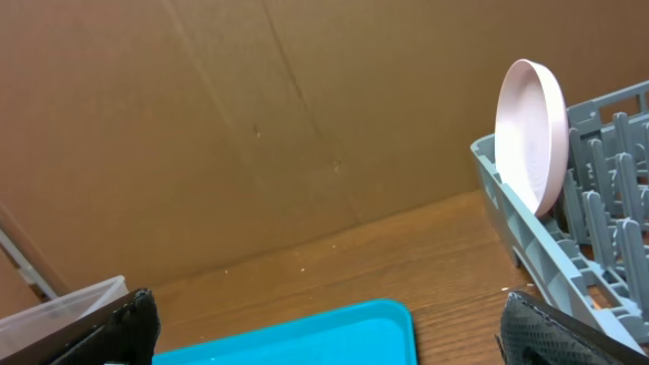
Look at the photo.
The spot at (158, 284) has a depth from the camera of 0.812 meters.
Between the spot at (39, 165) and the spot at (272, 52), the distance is 0.560 meters.
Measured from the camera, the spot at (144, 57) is 0.612 meters away.
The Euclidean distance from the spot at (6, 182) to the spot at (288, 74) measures 0.679 meters.
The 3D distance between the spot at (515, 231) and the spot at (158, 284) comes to 0.745 meters.
